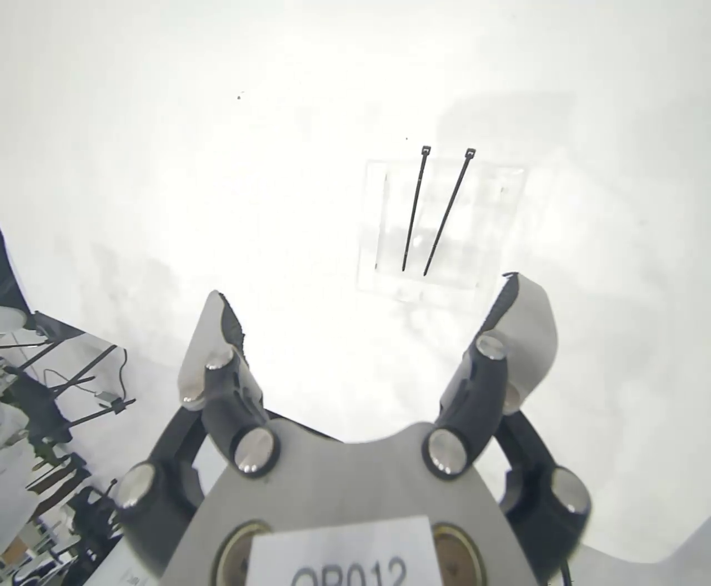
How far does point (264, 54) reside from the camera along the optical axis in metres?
0.198

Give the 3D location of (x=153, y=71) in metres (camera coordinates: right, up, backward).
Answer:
(-0.208, 0.195, -0.236)

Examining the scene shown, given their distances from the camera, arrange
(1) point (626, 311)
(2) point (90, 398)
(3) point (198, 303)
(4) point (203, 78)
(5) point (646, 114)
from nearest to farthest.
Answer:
(5) point (646, 114)
(1) point (626, 311)
(4) point (203, 78)
(3) point (198, 303)
(2) point (90, 398)

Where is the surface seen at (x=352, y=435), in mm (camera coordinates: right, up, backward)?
(-23, -194, -298)

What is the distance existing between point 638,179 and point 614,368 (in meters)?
0.131

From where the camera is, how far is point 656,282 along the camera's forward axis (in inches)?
6.24

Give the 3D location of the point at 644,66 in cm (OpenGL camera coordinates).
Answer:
(14.9, 11.4, -13.4)

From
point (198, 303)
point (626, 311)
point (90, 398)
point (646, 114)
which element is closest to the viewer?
point (646, 114)

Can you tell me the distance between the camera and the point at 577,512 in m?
0.060

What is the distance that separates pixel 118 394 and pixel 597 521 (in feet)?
9.130

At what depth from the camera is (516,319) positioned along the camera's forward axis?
0.085 m

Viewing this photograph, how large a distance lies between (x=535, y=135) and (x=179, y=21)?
304 mm

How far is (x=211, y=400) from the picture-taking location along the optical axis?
71 mm

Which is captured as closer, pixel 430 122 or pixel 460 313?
pixel 430 122

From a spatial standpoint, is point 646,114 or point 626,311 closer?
point 646,114

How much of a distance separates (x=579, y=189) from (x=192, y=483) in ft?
0.766

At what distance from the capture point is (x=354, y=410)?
0.285m

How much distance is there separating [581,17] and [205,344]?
0.248 metres

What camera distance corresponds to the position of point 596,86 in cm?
14.3

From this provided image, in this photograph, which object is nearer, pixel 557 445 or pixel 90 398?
pixel 557 445

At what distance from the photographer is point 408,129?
0.596ft

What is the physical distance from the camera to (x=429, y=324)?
22.3 cm

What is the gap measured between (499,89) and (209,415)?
0.221 meters
